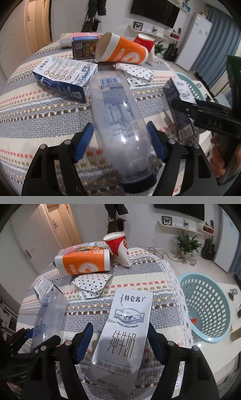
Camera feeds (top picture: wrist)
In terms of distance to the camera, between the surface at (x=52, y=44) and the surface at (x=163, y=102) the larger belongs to the surface at (x=52, y=44).
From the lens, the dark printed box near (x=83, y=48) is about 0.172 m away.
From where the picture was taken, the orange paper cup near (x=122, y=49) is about 0.161 m away.
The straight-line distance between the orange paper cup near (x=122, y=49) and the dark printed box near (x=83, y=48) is 0.090 m.
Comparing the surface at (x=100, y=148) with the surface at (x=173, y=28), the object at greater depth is the surface at (x=173, y=28).
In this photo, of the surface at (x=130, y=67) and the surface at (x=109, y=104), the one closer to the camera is the surface at (x=109, y=104).
